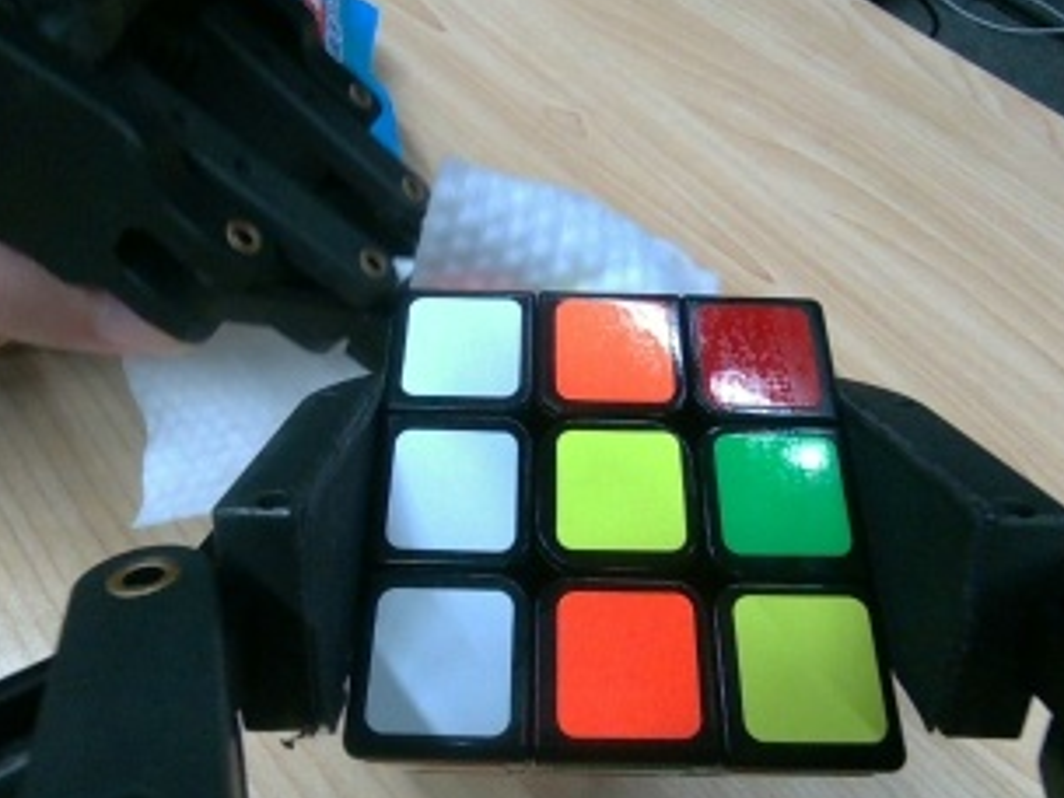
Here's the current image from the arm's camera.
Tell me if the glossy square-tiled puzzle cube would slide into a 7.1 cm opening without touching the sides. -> yes
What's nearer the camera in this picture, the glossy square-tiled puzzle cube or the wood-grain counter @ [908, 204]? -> the glossy square-tiled puzzle cube
